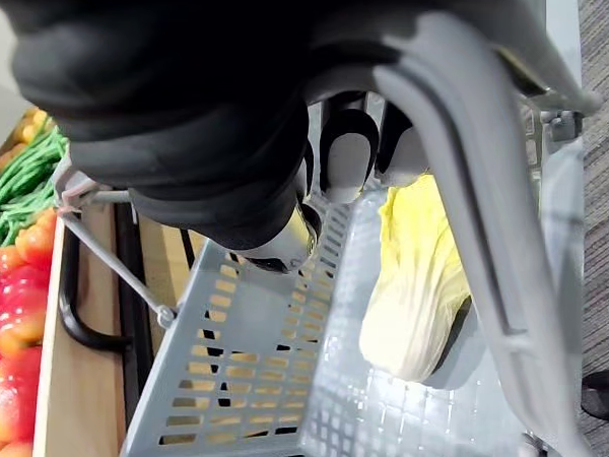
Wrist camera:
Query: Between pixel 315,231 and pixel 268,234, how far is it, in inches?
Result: ~1.2 inches
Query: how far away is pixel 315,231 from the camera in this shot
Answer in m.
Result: ~0.111 metres
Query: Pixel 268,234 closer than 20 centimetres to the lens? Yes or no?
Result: Yes
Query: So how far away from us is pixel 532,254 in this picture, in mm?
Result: ~68 millimetres
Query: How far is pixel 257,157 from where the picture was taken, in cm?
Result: ~6.0 centimetres
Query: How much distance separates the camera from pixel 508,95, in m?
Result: ~0.055 metres
